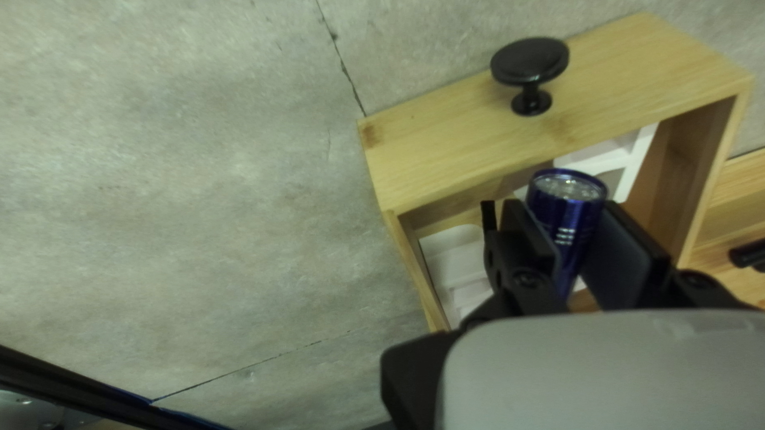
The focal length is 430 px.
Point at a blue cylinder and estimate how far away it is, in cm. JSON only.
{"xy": [567, 193], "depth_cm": 14.9}
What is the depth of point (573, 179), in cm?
15.7
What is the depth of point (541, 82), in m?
0.162
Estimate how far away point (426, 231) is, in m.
0.286
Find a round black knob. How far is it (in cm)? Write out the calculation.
Position in the image: (530, 61)
Opposite edges: (513, 85), (568, 53)
Apparent span = √((568 − 513)² + (85 − 53)²) = 64 px
True span ≈ 2.3 cm
Distance from the camera = focal length × true span ÷ apparent span = 430 × 2.3 ÷ 64 = 15.5 cm
